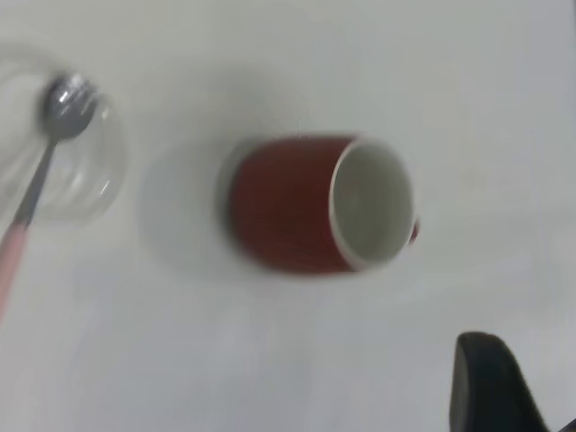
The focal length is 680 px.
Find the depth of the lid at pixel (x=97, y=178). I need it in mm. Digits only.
367
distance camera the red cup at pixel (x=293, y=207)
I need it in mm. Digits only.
379
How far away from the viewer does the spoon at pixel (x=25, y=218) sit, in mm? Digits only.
341
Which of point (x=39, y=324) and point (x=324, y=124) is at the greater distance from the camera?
point (x=324, y=124)
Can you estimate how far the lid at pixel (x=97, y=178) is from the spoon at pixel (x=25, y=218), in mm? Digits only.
43
